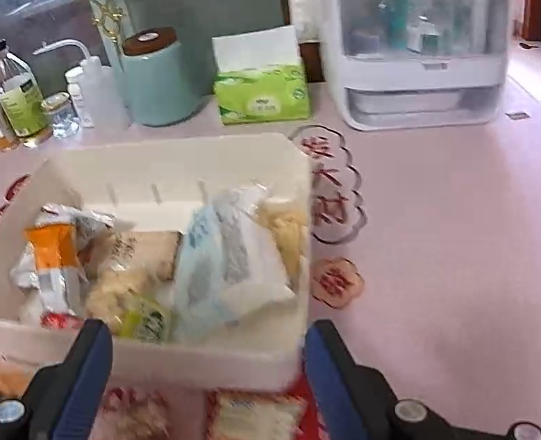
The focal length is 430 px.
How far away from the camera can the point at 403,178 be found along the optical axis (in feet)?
1.61

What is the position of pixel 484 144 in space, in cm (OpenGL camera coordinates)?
(29.6, 10.1, -52.4)

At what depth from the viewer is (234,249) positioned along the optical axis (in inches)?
13.52

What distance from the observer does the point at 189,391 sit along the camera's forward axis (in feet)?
1.07

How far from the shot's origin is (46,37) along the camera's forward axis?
0.63 metres

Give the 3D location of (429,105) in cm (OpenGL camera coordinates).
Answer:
(22.0, 15.3, -53.6)

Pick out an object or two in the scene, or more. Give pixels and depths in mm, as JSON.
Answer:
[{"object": "white pack", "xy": [255, 434], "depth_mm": 281}, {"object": "bin", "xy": [178, 149], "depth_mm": 444}]

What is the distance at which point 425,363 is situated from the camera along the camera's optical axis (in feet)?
1.06

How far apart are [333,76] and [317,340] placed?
0.50m

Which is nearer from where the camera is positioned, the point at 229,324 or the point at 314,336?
the point at 314,336

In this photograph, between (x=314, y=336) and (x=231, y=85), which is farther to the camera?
(x=231, y=85)

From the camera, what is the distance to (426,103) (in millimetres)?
533

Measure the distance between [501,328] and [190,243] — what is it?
30.4 centimetres

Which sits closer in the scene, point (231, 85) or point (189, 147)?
point (189, 147)

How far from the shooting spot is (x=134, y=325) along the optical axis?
331mm

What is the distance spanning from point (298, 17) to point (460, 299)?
17.52 inches

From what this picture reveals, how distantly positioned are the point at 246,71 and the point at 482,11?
344mm

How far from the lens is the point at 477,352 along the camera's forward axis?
32.2 cm
